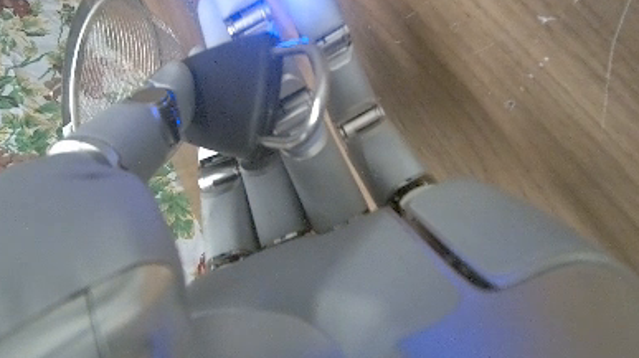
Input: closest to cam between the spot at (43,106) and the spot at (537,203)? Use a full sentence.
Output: Comparing the spot at (43,106) and the spot at (537,203), the smaller distance from the camera belongs to the spot at (537,203).
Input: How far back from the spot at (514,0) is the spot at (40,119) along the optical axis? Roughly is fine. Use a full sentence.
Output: Seen from the camera, the spot at (40,119) lies further off than the spot at (514,0) by about 34 cm.
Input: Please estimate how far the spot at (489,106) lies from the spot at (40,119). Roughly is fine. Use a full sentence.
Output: The 3D distance between the spot at (489,106) and the spot at (40,119) comes to 60 cm.
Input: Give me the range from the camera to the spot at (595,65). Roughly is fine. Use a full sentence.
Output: Relative to the camera, the spot at (595,65) sits at a depth of 16 cm.
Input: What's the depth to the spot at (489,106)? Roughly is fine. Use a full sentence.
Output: In this image, the depth of the spot at (489,106) is roughly 20 cm.
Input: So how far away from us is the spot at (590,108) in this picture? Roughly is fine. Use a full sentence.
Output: The distance between the lens and the spot at (590,108) is 17 cm.
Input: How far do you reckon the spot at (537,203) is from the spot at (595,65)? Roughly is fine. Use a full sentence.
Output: The distance from the spot at (537,203) to the spot at (595,65) is 6 cm.
